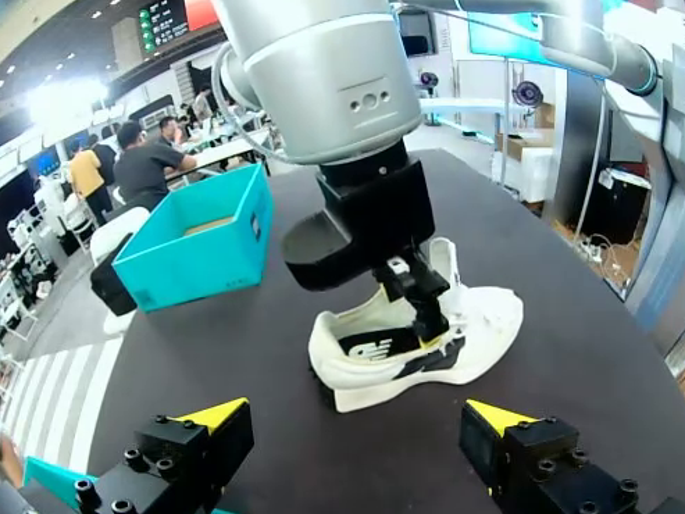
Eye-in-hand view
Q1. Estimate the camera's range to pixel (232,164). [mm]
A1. 2708 mm

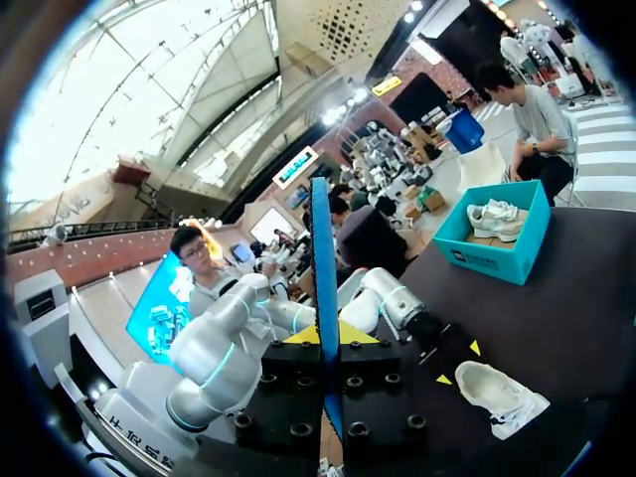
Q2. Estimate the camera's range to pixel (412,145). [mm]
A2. 4609 mm

